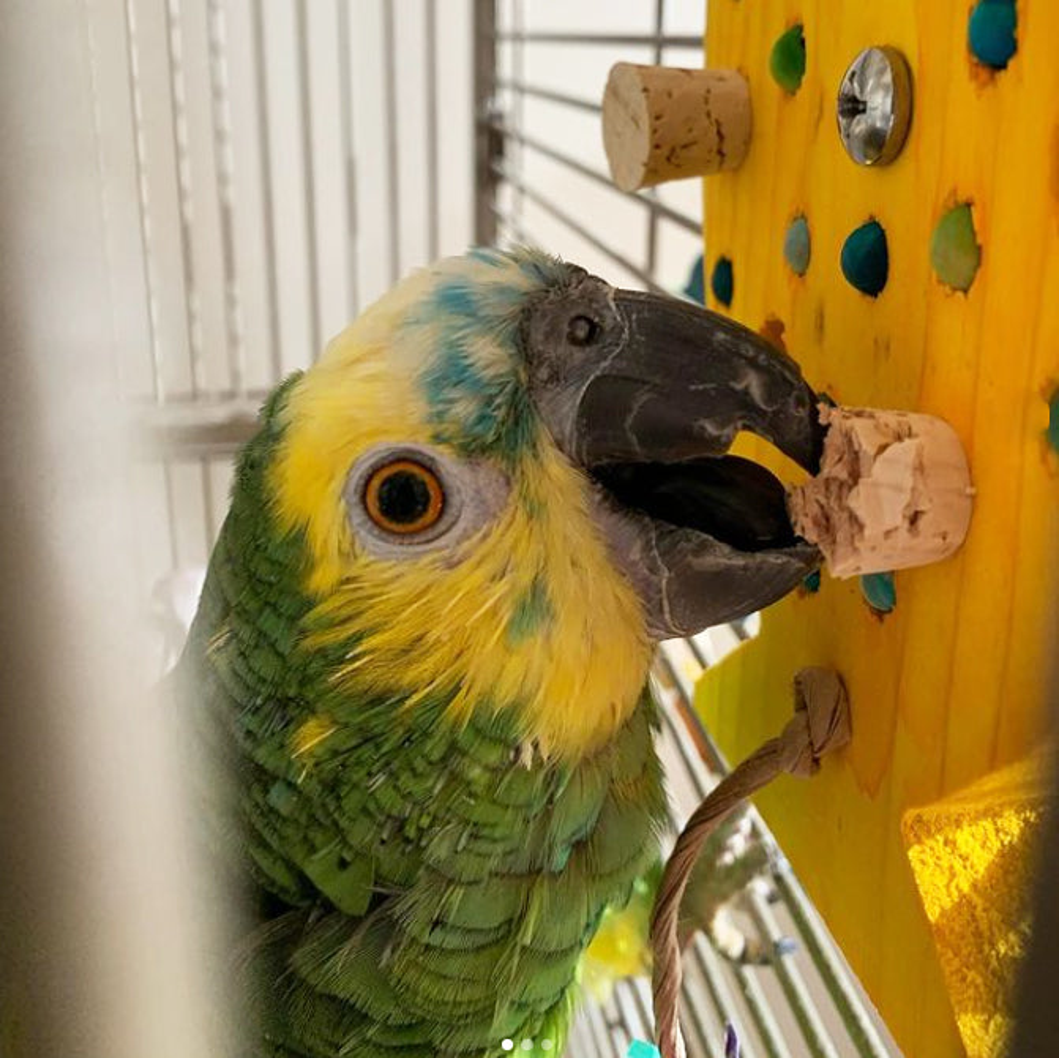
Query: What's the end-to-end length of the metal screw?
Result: 1.7 cm, roughly.
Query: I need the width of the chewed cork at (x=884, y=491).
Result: Close to 2.4 cm.
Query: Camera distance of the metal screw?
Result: Maybe 25.5 cm.
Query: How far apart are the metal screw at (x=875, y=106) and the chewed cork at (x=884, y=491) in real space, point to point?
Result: Approximately 5.8 cm.
